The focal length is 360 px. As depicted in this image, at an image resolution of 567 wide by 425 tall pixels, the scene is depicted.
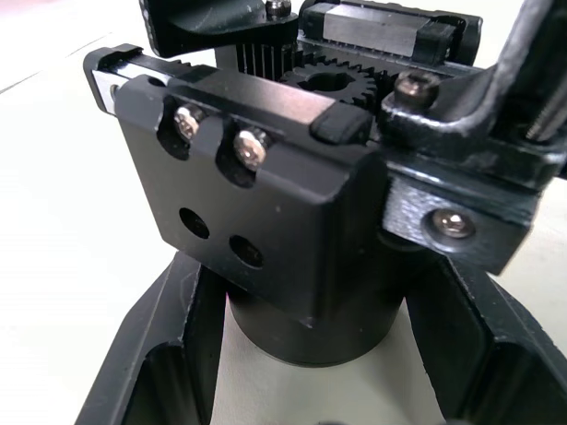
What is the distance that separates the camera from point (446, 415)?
0.069m

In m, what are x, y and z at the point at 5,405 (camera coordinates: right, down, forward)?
(-0.064, 0.044, 0.082)

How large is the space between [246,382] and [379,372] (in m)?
0.032

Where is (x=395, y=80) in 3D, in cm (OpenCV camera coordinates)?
(1.9, -2.2, 6.1)

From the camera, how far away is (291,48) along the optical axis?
67 mm

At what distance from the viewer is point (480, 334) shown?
0.059 m

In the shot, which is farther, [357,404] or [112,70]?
[357,404]

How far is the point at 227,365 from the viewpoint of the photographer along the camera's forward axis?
9.0 centimetres

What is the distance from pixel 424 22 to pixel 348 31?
1.3 centimetres

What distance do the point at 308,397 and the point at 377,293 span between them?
3.5 cm

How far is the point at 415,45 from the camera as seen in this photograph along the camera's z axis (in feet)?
0.207

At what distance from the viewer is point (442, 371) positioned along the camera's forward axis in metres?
0.070

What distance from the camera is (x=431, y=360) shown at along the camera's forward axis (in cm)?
7.3

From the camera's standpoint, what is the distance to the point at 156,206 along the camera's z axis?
62 millimetres

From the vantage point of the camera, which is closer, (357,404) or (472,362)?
(472,362)

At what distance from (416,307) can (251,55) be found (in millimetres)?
62

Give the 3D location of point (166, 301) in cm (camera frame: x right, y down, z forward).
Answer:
(-2.0, 1.5, 6.3)

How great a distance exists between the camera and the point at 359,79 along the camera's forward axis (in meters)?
0.061

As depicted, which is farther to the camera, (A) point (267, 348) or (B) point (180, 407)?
(A) point (267, 348)

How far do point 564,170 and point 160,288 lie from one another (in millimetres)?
69
